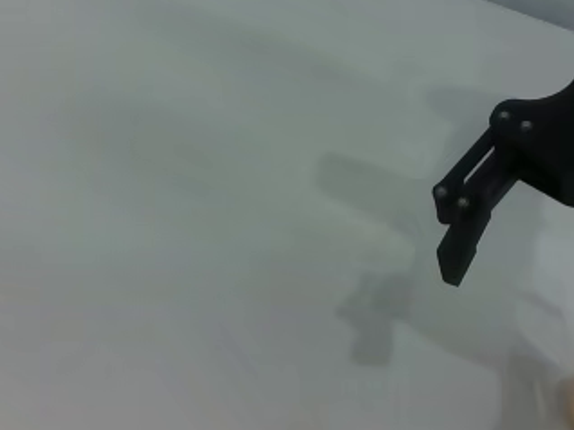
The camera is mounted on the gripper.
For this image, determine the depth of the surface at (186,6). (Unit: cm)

72.1 cm

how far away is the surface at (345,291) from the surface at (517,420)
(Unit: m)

0.092 m

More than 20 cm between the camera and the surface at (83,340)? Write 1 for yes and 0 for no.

1

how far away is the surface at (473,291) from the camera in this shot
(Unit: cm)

52.0 cm

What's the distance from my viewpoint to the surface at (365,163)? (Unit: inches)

23.7 in

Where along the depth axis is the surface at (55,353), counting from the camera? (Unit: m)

0.401 m

